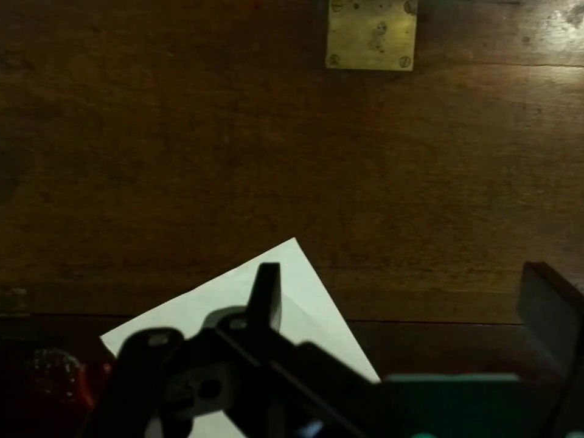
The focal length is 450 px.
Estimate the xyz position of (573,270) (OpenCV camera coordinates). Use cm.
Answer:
(29.8, 5.5, 45.6)

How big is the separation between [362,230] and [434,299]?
113mm

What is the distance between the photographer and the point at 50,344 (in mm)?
525

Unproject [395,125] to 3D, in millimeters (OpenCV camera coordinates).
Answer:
(99, -90, 423)

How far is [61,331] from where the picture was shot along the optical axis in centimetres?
51.8

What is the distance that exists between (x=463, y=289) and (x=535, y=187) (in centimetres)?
12.8

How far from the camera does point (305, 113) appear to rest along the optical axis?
42.5 cm

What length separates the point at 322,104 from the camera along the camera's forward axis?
42.1cm

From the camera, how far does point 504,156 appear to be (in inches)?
16.70

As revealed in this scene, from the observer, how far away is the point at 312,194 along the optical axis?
449 mm

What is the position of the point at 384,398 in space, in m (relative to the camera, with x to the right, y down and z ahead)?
(0.016, 0.032, 0.078)

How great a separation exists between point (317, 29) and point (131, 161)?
219mm

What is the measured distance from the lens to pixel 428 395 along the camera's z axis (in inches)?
3.43

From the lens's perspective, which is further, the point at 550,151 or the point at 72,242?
the point at 72,242

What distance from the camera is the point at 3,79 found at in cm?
43.5

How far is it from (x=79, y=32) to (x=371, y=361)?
17.36 inches

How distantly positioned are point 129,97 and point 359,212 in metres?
0.246

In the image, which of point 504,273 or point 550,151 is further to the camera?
point 504,273

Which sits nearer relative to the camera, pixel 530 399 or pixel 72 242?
pixel 530 399

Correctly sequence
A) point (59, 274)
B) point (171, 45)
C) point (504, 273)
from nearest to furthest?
point (171, 45)
point (504, 273)
point (59, 274)

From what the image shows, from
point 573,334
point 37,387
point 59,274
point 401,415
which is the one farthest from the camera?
point 37,387

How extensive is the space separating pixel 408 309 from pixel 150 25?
1.245 ft

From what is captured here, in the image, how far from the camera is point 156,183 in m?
0.456
